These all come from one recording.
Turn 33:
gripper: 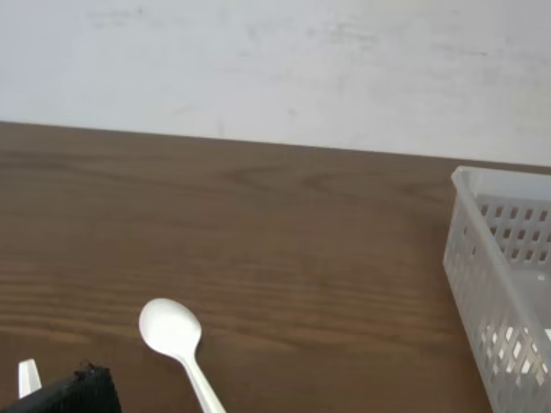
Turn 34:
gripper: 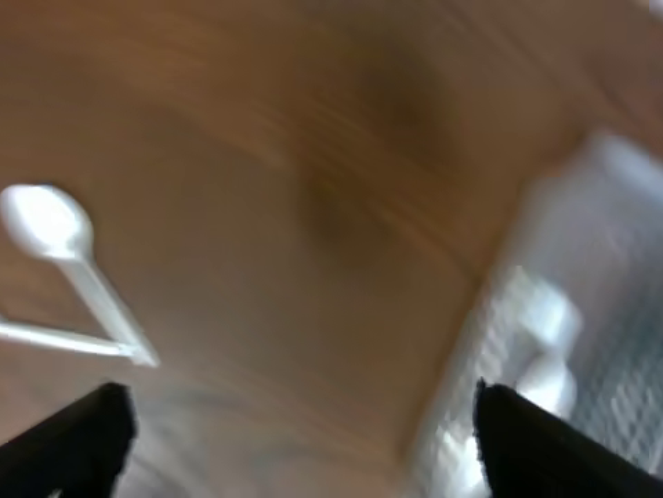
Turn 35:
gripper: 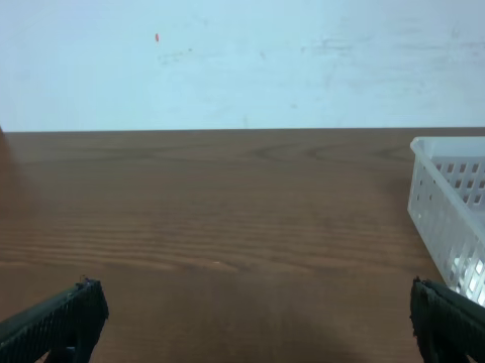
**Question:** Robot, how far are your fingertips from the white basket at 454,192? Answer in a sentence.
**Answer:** I'd put it at 0.250 m.

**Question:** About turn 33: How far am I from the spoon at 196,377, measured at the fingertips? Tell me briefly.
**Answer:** 0.222 m, roughly.

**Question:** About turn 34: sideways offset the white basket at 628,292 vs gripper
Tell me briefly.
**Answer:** 0.309 m to the right, roughly.

